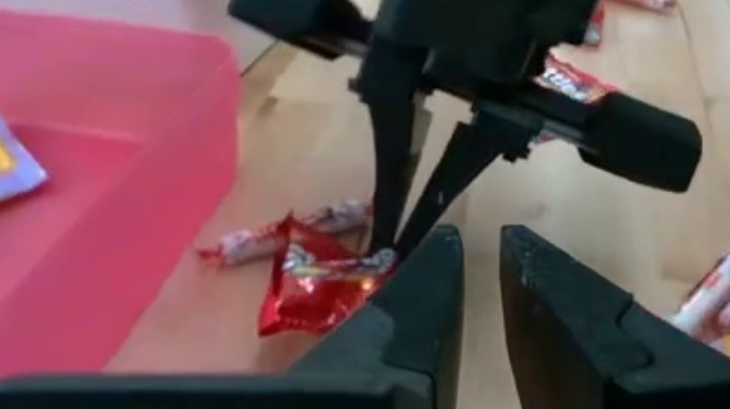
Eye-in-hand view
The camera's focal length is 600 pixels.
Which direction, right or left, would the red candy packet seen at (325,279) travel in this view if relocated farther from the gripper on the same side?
Left
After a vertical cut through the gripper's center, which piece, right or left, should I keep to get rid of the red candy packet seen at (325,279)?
Right
